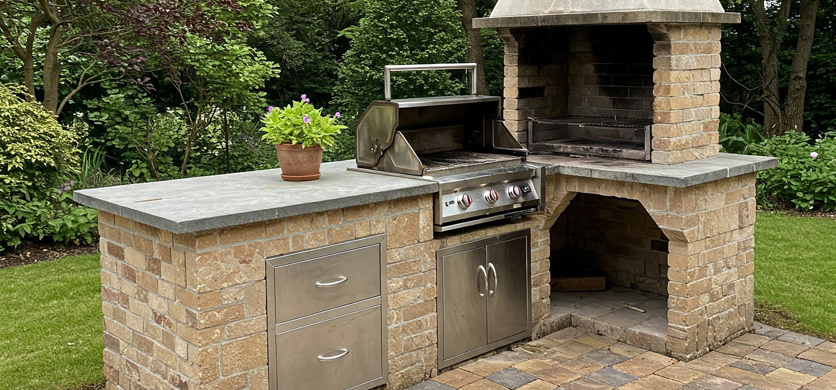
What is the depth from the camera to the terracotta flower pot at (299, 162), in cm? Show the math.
Edges: (276, 150), (323, 150)
Actual size parallel to the image plane ~ 26.3 cm
Size in pixels = 323 - 276 = 47 px
Focal length ~ 820 px
Distance from the camera = focal length * actual size / size in pixels = 820 * 26.3 / 47 = 458.9 cm
